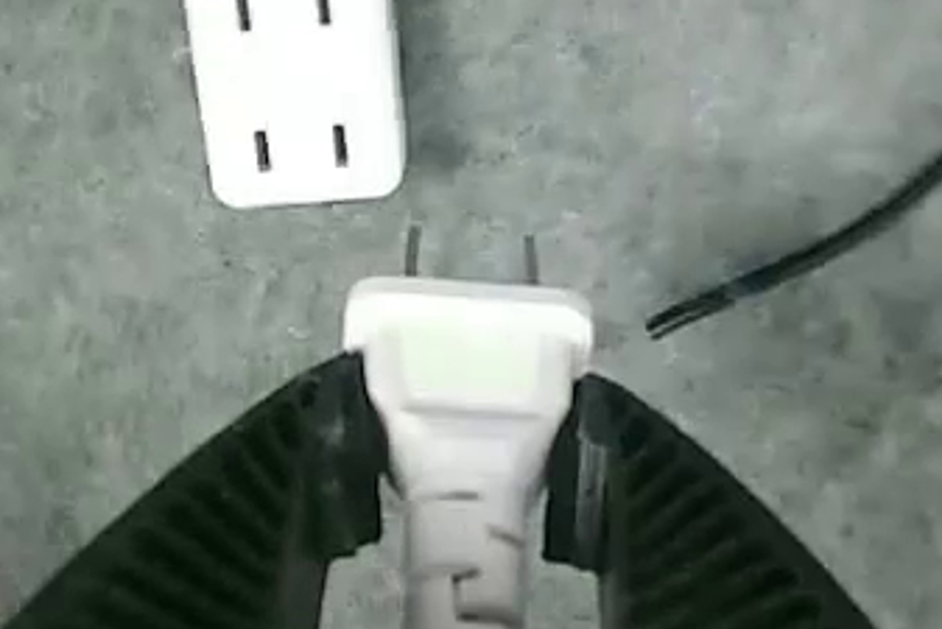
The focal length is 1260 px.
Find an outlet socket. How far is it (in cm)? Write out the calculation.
Pixel: (292, 43)
Opposite edges: (188, 26), (394, 4)
Apparent span = √((394 − 188)² + (26 − 4)²) = 207 px
Actual span ≈ 3.0 cm
Distance from the camera = focal length × actual span / apparent span = 1260 × 3.0 / 207 = 18.3 cm
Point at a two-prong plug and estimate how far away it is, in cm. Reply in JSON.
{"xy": [462, 345], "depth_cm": 12.6}
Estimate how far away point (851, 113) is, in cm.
21.8
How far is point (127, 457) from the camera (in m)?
0.237
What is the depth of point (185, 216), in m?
0.219
